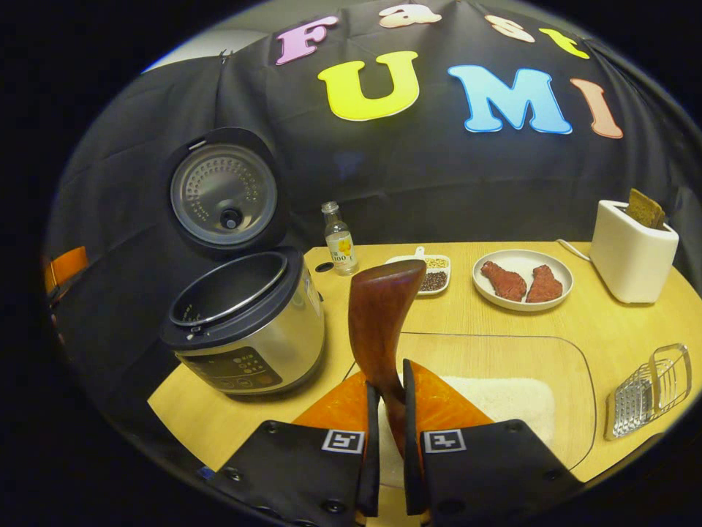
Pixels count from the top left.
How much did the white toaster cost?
Can't tell from a photo
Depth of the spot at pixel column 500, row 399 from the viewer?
about 182 millimetres
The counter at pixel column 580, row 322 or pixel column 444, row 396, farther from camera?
the counter at pixel column 580, row 322
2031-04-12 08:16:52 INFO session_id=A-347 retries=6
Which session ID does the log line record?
A-347
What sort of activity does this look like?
Some kind of food preparation
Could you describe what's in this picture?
A gripper holds a dark reddish-brown wooden utensil over a pale wooden table with an open cooker, a bottle, a plate of red meat-like pieces, a white toaster and a wire holder, in front of a black cloth with colorful letters.
